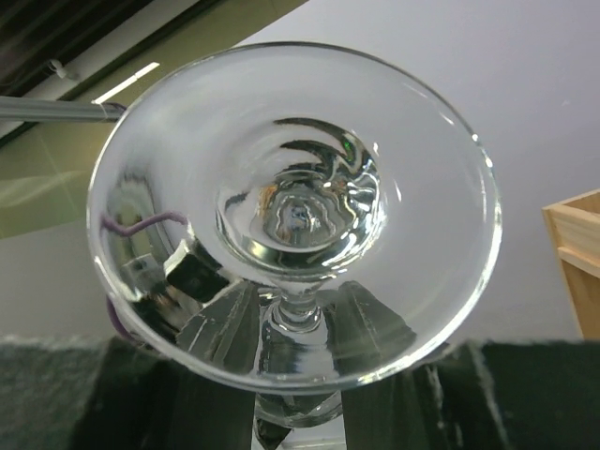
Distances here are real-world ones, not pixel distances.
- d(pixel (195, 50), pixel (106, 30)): 62 centimetres
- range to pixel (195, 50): 232 centimetres
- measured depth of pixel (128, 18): 236 centimetres
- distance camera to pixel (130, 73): 251 centimetres
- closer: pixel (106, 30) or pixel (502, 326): pixel (502, 326)
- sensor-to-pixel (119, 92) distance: 256 centimetres
